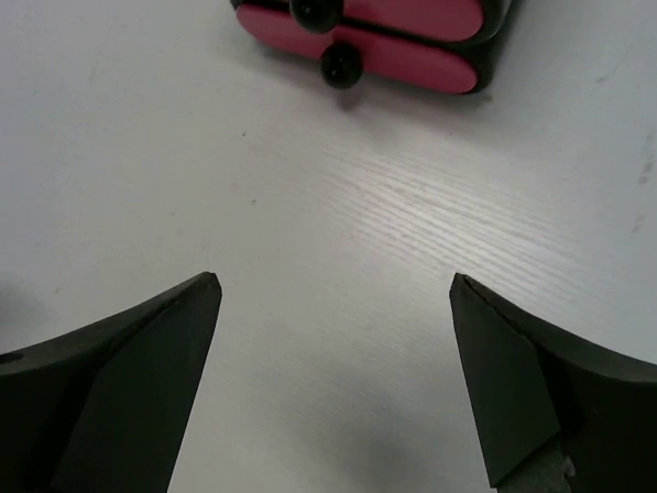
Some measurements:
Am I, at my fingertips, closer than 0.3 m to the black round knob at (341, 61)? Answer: yes
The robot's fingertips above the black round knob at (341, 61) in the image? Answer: no
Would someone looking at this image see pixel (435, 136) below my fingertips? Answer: no
